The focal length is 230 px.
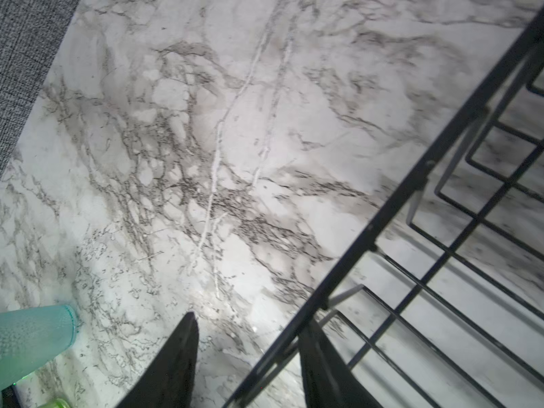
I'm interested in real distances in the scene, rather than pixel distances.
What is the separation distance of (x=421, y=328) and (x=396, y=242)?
0.189ft

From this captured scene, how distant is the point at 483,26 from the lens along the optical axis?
18.2cm

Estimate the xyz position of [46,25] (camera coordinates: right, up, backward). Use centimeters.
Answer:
(-40.1, 29.8, -34.9)

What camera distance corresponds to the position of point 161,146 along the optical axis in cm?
25.6

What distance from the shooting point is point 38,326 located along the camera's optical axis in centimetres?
23.6

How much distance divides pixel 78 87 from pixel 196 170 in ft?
0.844

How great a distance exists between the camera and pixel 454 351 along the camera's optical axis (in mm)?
175

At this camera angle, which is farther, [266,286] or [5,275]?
[5,275]

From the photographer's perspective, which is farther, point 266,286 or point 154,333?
point 154,333

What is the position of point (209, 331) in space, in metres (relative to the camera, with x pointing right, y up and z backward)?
(-0.063, -0.118, -0.225)

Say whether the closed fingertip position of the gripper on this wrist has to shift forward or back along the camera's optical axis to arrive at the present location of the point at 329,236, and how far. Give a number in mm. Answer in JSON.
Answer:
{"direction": "forward", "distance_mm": 106}

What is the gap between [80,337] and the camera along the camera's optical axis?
273mm

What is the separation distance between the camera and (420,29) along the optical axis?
0.192 metres

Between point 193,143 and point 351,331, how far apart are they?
8.74 inches

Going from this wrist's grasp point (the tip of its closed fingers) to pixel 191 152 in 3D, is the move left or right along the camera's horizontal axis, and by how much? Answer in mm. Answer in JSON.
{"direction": "left", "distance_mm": 78}

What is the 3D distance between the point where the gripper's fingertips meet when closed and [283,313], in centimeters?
12.2

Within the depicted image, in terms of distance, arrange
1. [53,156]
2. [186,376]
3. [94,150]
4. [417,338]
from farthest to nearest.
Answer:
[53,156] > [94,150] > [417,338] > [186,376]

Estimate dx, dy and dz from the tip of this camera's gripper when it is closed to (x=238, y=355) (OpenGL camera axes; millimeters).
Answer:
(-20, -85, -121)

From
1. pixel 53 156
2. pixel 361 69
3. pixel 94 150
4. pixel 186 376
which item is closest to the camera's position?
pixel 186 376

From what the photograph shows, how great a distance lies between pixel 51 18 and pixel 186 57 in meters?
0.339

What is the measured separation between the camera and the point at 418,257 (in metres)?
0.184

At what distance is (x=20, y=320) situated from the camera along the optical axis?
224mm

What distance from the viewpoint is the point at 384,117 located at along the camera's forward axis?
0.641 feet

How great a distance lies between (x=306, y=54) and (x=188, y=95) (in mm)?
135

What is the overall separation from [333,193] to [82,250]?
0.324 meters

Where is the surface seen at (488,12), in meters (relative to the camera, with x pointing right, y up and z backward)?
(0.155, 0.130, -0.182)
